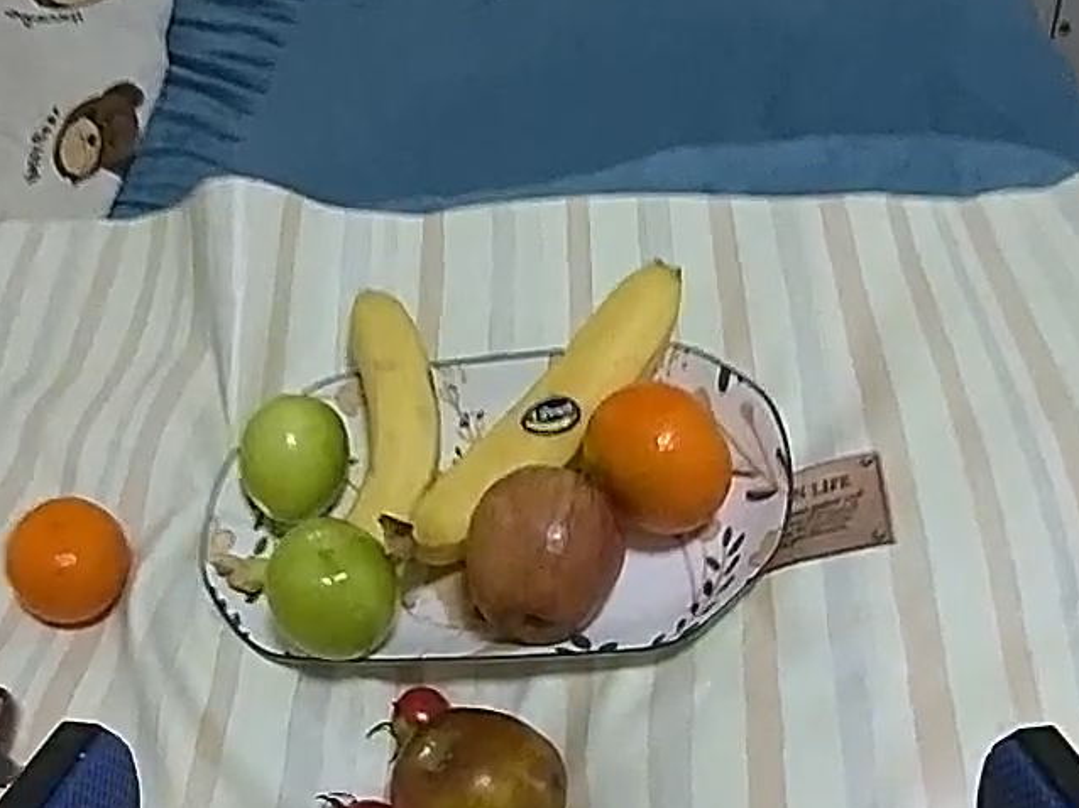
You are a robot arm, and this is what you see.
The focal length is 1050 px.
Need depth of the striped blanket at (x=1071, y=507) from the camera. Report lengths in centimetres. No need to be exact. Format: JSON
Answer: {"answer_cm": 38}
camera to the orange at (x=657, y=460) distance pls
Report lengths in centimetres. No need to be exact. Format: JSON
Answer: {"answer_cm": 41}
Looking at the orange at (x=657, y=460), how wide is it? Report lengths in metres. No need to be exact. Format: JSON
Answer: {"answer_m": 0.05}
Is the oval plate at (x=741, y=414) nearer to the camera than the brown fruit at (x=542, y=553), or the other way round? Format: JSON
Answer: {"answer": "brown fruit"}
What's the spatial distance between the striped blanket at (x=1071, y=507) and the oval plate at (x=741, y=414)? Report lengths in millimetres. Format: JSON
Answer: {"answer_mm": 149}
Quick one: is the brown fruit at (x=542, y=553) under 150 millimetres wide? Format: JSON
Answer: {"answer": true}
